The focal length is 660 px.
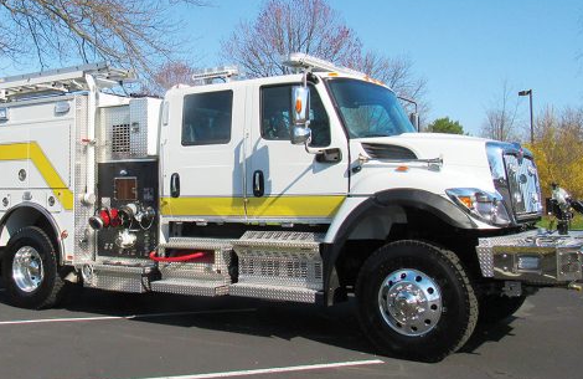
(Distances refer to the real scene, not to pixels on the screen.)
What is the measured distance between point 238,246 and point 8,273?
3.79m

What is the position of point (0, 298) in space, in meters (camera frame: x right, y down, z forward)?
(-4.24, 1.59, 9.41)

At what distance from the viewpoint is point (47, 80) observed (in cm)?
860

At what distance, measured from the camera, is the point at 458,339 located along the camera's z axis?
5690 millimetres

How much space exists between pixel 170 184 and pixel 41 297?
2512mm

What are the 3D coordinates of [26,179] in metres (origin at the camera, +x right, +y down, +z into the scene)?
(-3.53, -0.13, 8.62)

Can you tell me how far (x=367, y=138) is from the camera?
6472 mm

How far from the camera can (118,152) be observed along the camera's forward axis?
8.11 meters

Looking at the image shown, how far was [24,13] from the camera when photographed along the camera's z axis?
14731mm

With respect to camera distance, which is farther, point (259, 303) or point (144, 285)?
point (259, 303)

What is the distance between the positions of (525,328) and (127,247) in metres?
4.68

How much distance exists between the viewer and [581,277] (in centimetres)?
558

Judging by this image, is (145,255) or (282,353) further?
(145,255)

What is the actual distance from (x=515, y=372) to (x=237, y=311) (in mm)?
3852

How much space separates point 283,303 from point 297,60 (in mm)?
3652

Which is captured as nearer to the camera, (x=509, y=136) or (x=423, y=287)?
(x=423, y=287)

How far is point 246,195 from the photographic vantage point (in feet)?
23.0

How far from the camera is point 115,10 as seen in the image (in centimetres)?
1450

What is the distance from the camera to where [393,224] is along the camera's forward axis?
21.3 ft

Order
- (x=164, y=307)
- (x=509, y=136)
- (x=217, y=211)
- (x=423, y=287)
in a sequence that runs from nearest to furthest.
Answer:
1. (x=423, y=287)
2. (x=217, y=211)
3. (x=164, y=307)
4. (x=509, y=136)

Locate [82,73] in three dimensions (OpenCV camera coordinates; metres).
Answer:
(-2.66, -1.47, 8.28)

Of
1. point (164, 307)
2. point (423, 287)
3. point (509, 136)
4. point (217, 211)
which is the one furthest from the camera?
point (509, 136)

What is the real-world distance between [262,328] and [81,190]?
289 cm
